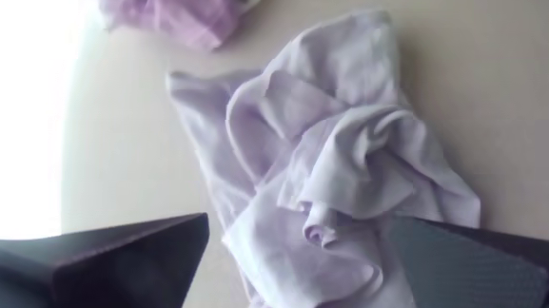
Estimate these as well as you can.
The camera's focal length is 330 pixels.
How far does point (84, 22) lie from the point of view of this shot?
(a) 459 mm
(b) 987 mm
(a) 459 mm
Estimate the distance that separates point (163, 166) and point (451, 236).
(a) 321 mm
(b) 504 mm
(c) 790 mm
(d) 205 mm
(a) 321 mm
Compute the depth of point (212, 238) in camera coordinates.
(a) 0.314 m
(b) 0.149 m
(a) 0.314 m
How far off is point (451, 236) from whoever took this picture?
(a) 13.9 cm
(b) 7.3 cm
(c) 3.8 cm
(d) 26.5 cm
(b) 7.3 cm
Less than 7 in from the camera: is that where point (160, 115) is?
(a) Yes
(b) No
(b) No
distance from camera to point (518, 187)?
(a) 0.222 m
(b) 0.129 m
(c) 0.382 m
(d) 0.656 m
(a) 0.222 m
